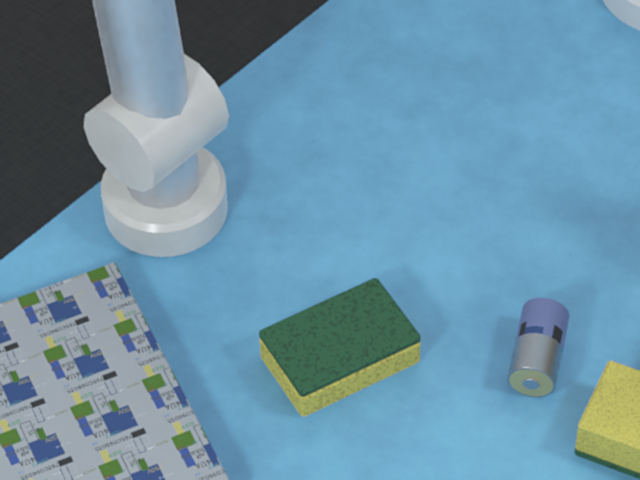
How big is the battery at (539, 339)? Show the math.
Physical span ≈ 6.9 cm
Opposite edges: (528, 396), (548, 298)
Apparent span = sqrt((548 - 528)^2 + (396 - 298)^2) = 100 px
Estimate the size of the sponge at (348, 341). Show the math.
Physical span ≈ 9.8 cm
Opposite edges: (274, 377), (404, 315)
Apparent span = sqrt((404 - 274)^2 + (377 - 315)^2) = 144 px
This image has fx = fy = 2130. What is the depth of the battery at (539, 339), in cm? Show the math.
Distance from the camera = focal length * physical span / apparent span = 2130 * 6.9 / 100 = 147.0 cm
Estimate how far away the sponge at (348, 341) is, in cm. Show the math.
Distance from the camera = focal length * physical span / apparent span = 2130 * 9.8 / 144 = 145.0 cm
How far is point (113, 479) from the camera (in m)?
1.373
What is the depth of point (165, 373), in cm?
142.6
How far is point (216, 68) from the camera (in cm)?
270.0
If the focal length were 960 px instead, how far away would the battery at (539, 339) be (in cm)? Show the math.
Distance from the camera = focal length * physical span / apparent span = 960 * 6.9 / 100 = 66.2 cm
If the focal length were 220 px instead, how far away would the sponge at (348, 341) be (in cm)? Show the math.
Distance from the camera = focal length * physical span / apparent span = 220 * 9.8 / 144 = 15.0 cm
